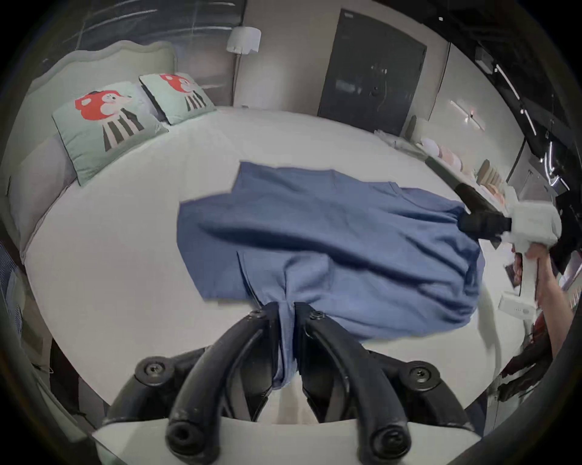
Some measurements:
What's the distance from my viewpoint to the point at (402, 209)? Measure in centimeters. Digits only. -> 31.7
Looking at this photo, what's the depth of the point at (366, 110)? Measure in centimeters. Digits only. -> 210.4
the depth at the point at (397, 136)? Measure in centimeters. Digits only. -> 230.1
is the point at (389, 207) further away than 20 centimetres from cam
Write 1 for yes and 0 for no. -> 1
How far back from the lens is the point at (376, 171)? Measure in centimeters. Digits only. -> 47.7
